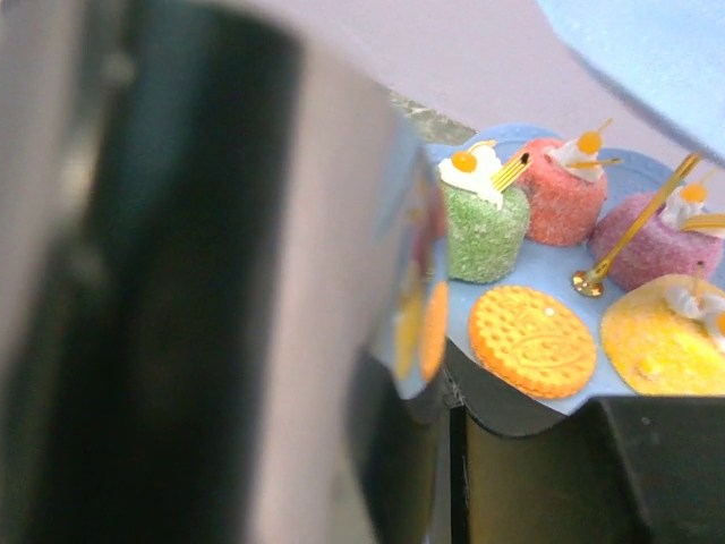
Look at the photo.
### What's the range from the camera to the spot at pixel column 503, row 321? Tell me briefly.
18 centimeters.

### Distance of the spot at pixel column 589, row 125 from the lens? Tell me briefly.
About 43 centimeters from the camera.

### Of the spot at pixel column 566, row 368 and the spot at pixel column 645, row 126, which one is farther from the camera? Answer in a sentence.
The spot at pixel column 645, row 126 lies farther out.

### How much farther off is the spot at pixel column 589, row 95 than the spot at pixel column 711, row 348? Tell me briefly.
About 25 centimeters further away.

